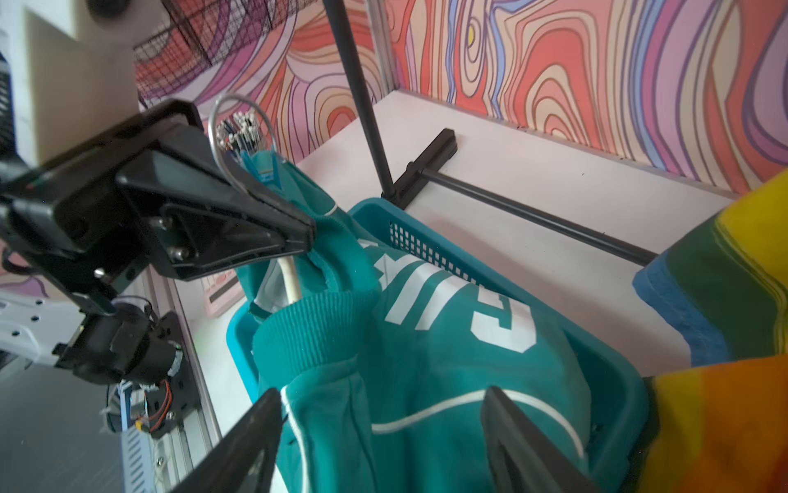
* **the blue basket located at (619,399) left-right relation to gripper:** right
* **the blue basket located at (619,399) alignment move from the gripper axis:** right by 18.5 centimeters, then down by 10.7 centimeters
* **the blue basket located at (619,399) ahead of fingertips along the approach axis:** 8.1 centimeters
